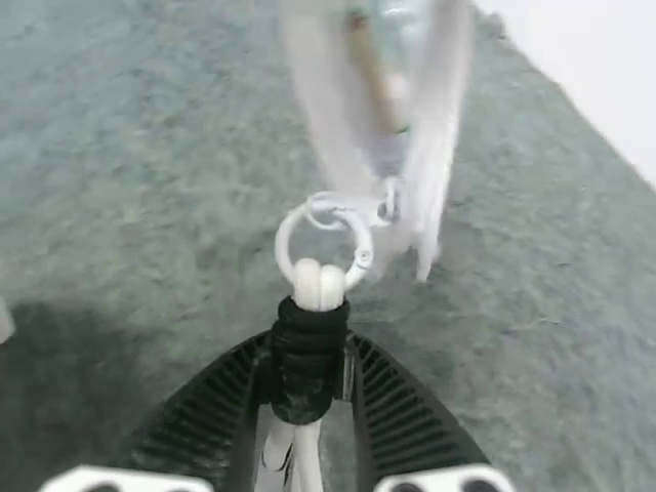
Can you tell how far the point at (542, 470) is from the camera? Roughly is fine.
about 9 inches

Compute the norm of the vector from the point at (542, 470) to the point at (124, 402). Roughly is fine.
about 8 inches

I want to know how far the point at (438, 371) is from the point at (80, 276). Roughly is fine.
about 7 inches

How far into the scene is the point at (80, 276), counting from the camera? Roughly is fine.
about 8 inches

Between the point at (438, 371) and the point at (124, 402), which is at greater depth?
the point at (438, 371)

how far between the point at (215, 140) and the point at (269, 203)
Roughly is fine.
about 2 inches

